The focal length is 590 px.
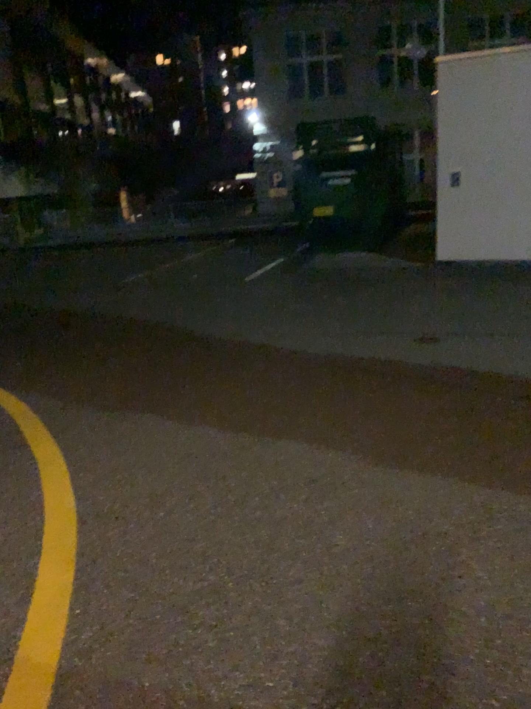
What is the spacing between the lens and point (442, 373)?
4.86 metres

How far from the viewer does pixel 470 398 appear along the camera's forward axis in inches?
168

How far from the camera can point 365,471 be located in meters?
3.28

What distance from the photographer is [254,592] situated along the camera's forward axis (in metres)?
2.30

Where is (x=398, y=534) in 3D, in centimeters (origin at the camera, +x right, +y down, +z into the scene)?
(60, 84, 263)

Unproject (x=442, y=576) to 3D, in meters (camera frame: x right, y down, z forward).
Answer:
(0.70, 0.90, 2.32)

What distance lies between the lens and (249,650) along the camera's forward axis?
2.01 meters

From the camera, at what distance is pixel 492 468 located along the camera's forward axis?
3.21 metres

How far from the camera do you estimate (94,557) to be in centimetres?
262

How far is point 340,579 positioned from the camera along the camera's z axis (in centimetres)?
235

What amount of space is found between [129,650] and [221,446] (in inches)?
69.1

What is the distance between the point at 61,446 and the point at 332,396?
1.99 metres

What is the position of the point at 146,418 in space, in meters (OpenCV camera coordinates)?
(-0.86, 0.52, 4.31)

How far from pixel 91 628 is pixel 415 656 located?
116 centimetres

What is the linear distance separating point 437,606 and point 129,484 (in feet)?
5.92

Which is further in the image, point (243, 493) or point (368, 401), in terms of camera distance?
point (368, 401)

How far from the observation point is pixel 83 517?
2971mm

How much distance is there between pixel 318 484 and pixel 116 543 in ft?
3.54

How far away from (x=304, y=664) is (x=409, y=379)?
3.16 m
